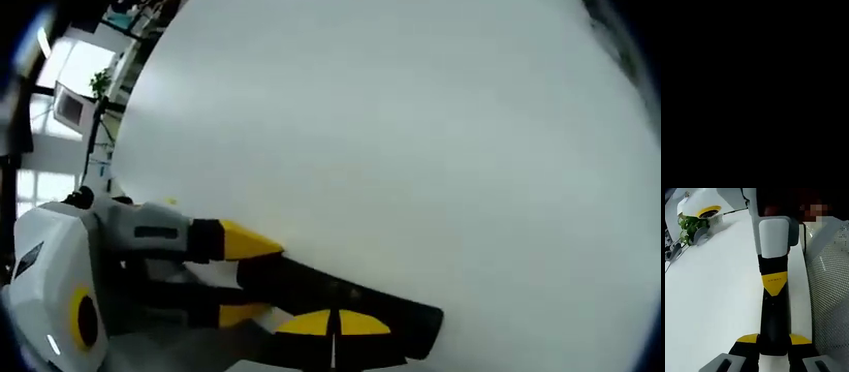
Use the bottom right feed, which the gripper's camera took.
Question: what depth is the spot at pixel x=717, y=287 at
Measure in cm.
Answer: 19.2 cm

Question: Which one's further back, the spot at pixel x=753, y=246 or the spot at pixel x=793, y=325?
Answer: the spot at pixel x=753, y=246

Question: What's the spatial distance between the spot at pixel x=793, y=325 and the spot at pixel x=753, y=246? Measure in cm.
Answer: 23.3 cm

Question: Could you tell me how far apart the spot at pixel x=817, y=342 and the spot at pixel x=743, y=280 really are? Measure in cm.
Answer: 17.5 cm

Question: the spot at pixel x=801, y=314 or the spot at pixel x=711, y=248 nearer to camera
Answer: the spot at pixel x=801, y=314

